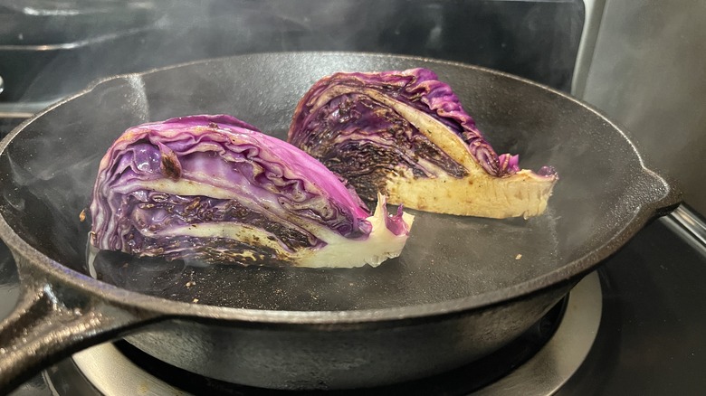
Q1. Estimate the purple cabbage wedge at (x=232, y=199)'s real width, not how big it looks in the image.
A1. 6.0 cm

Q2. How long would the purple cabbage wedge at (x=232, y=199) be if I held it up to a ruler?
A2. 13.5 cm

